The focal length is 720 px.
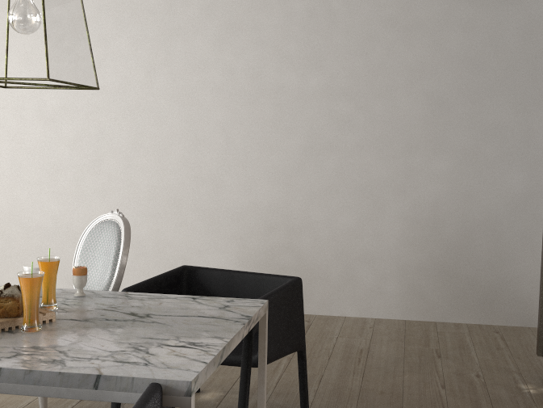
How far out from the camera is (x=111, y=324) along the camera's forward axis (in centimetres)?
212

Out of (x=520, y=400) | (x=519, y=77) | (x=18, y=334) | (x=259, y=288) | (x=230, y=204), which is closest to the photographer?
(x=18, y=334)

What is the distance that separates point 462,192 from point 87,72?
116 inches

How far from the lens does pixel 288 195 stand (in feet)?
15.4

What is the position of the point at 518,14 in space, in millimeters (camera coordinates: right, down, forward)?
(1517, -1162, 4324)

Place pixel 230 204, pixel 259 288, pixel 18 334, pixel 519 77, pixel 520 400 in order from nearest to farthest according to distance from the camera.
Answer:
pixel 18 334, pixel 259 288, pixel 520 400, pixel 519 77, pixel 230 204

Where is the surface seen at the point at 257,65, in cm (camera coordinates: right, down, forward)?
(-9, -90, 466)

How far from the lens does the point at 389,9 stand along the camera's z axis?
4.47m

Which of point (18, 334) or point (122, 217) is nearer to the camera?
point (18, 334)

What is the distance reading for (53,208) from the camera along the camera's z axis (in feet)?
16.5

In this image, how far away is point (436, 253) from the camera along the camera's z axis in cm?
453

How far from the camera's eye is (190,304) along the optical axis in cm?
238

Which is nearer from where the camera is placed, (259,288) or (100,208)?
(259,288)

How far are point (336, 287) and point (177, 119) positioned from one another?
5.00 feet

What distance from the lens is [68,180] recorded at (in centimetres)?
498

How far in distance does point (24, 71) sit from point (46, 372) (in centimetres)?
372

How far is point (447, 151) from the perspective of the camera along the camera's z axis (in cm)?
447

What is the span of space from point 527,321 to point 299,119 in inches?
76.6

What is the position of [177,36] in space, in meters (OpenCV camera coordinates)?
(-0.61, -1.10, 4.75)

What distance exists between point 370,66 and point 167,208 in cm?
164

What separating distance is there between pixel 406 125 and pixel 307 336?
1.46 metres

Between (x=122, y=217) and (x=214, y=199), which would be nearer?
(x=122, y=217)

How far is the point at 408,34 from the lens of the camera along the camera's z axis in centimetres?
446
